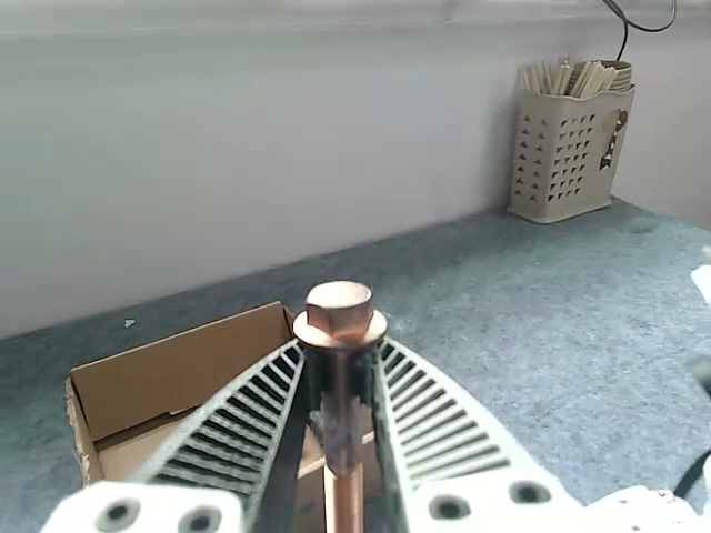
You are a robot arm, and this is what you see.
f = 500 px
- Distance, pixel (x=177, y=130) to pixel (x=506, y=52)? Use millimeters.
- around 377 mm
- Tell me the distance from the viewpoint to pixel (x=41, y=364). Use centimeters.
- around 40.6 cm
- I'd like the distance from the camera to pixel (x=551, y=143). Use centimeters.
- around 58.0 cm
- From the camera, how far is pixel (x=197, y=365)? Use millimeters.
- around 353 mm
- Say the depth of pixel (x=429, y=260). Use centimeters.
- around 56.0 cm
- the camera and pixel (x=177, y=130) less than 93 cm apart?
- yes
